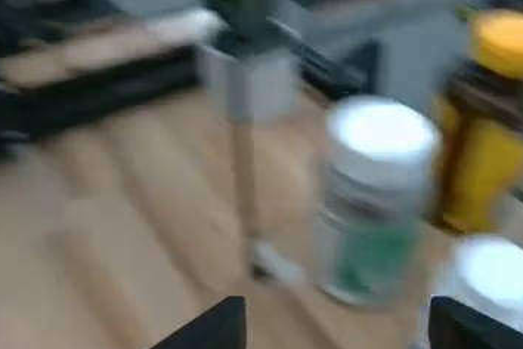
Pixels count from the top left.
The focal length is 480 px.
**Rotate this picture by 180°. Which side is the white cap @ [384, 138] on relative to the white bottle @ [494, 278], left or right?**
right

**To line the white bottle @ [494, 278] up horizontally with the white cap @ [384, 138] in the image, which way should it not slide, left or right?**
right

